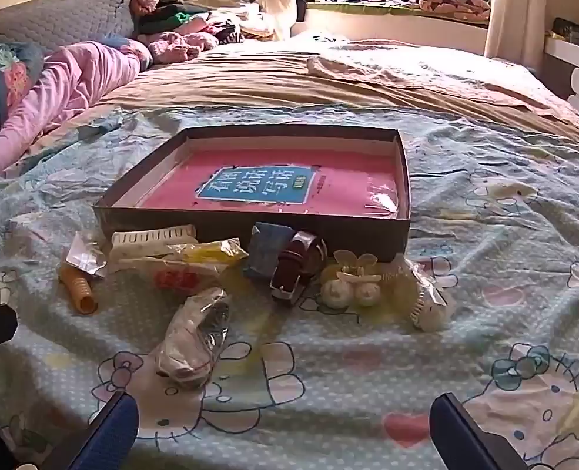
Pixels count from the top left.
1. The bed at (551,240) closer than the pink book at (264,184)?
Yes.
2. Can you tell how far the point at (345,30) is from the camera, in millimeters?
2561 millimeters.
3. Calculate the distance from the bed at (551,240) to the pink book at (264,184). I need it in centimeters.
31.4 centimeters.
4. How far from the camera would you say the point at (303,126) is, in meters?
0.473 meters.
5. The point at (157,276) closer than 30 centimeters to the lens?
Yes.
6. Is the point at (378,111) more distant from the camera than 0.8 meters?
No.
